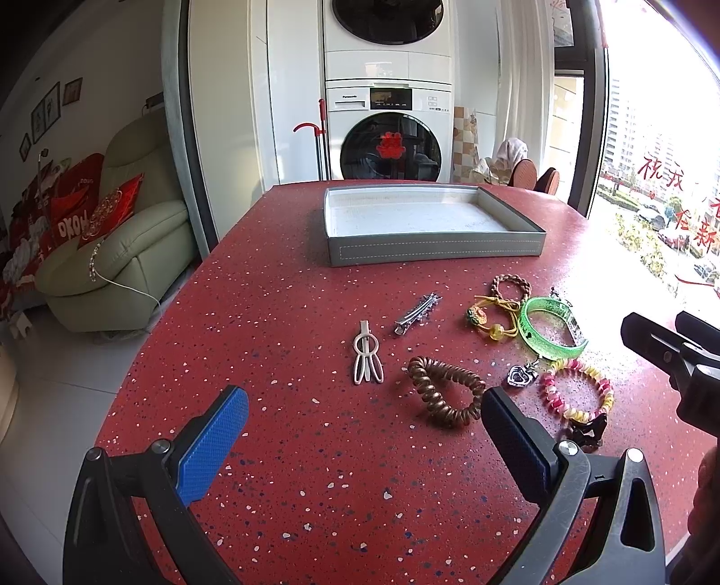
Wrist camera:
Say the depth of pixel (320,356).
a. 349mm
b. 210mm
b
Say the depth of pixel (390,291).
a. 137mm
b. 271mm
b
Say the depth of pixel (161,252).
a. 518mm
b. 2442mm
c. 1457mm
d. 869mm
d
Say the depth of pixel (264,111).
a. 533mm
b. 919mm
b
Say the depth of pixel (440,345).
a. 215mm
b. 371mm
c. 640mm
a
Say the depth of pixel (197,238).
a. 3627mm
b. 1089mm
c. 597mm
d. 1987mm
b
